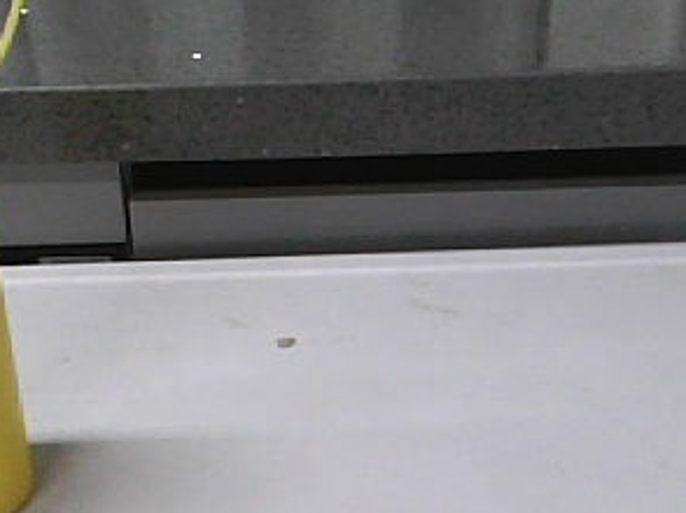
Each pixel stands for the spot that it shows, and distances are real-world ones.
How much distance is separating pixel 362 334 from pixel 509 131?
0.129 m

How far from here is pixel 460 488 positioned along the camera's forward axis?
0.423 m

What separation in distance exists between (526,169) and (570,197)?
27mm

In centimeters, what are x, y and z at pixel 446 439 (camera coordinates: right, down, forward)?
(4.1, 7.2, 45.1)

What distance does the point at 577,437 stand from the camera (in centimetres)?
45.1

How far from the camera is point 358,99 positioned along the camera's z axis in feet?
1.840

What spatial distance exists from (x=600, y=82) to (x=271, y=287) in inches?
7.33

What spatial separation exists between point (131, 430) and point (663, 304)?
0.843 ft

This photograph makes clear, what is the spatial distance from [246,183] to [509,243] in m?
0.144

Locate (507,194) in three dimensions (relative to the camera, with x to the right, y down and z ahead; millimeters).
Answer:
(85, -32, 606)

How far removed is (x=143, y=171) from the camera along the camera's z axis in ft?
1.991

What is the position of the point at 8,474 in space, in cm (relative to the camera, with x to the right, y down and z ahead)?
(-11.8, 7.7, 39.7)

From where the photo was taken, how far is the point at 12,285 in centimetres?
57.7

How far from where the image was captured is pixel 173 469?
1.416 feet

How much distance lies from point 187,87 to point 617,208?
23.1cm

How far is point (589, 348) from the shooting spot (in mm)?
512

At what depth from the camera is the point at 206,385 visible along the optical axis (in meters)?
0.488

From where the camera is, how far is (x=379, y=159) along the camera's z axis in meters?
0.615
